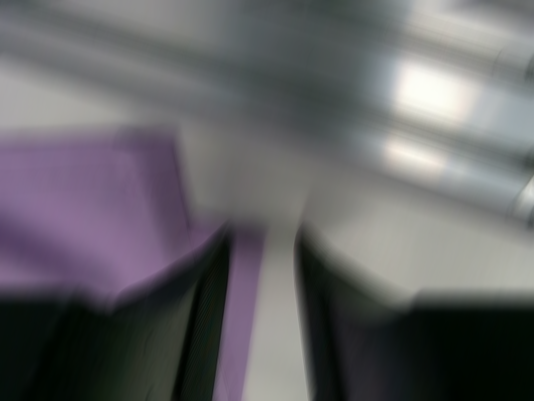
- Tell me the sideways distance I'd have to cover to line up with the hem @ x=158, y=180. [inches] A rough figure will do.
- 2 in left
